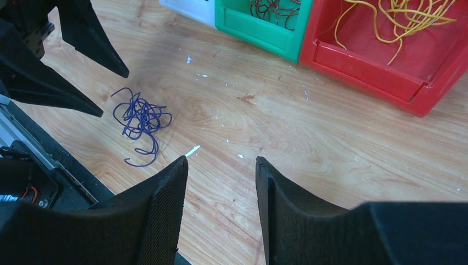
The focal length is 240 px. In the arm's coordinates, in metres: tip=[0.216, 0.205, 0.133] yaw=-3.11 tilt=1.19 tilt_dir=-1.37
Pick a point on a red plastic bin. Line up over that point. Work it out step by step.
Red plastic bin: at (411, 83)
Where the gripper would land: (272, 179)
Gap right in the picture ≈ 0.128 m
Gap up in the picture ≈ 0.066 m
Picture right, in the arm's axes = (cos(yaw), sin(yaw)) = (cos(-3.11), sin(-3.11)) = (-1.000, -0.032)
Picture up, in the arm's axes = (-sin(yaw), cos(yaw)) = (0.032, -1.000)
Move = gap right × picture right + gap up × picture up = 0.128 × (-1.000, -0.032) + 0.066 × (0.032, -1.000) = (-0.126, -0.070) m
New position = tip + move = (0.216, 0.205) + (-0.126, -0.070) = (0.090, 0.135) m
Distance to move = √((-0.126)² + (-0.070)²) = 0.144 m
Already lined up (within 0.02 m)? 0.144 ≥ 0.02, so no
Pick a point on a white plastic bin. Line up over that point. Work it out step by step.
White plastic bin: at (203, 16)
Where the gripper would land: (272, 179)
Gap right in the picture ≈ -0.068 m
Gap up in the picture ≈ 0.205 m
Picture right, in the arm's axes = (cos(yaw), sin(yaw)) = (cos(-3.11), sin(-3.11)) = (-1.000, -0.032)
Picture up, in the arm's axes = (-sin(yaw), cos(yaw)) = (0.032, -1.000)
Move = gap right × picture right + gap up × picture up = -0.068 × (-1.000, -0.032) + 0.205 × (0.032, -1.000) = (0.075, -0.203) m
New position = tip + move = (0.216, 0.205) + (0.075, -0.203) = (0.291, 0.002) m
Distance to move = √(0.075² + (-0.203)²) = 0.216 m
Already lined up (within 0.02 m)? 0.216 ≥ 0.02, so no
